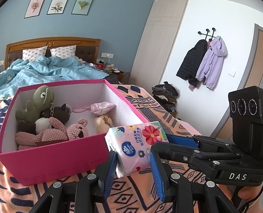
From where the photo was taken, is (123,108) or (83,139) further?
(123,108)

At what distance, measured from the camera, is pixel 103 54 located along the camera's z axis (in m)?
2.099

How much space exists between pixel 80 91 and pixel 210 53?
4.901 feet

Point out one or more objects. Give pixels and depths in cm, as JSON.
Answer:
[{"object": "pink pouch", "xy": [100, 108], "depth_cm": 32.6}, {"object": "green dinosaur", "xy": [40, 100], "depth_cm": 23.2}, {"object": "pink box", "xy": [60, 158], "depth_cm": 14.8}, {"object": "pink flowered tissue pack", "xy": [135, 144], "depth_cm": 12.3}, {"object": "wooden headboard", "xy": [56, 44], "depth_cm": 148.2}, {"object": "crumpled blue duvet", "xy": [46, 71], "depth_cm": 92.4}]

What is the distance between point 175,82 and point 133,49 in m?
1.215

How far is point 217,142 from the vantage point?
13.3 cm

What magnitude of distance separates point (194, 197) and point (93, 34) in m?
2.340

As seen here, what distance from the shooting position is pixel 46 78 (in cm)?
81.9

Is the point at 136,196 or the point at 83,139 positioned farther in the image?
the point at 136,196

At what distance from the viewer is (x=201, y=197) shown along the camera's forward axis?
51 mm

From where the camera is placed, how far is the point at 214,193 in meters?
0.045

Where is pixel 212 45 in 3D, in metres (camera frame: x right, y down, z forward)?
(0.968, -0.805, 1.078)

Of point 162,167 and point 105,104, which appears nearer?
point 162,167

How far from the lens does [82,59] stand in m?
1.807

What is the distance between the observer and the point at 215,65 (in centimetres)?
110.6

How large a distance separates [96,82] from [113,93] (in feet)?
0.253

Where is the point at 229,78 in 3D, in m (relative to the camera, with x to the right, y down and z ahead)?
(1.149, -0.391, 1.040)

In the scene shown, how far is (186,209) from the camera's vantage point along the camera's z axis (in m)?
0.039
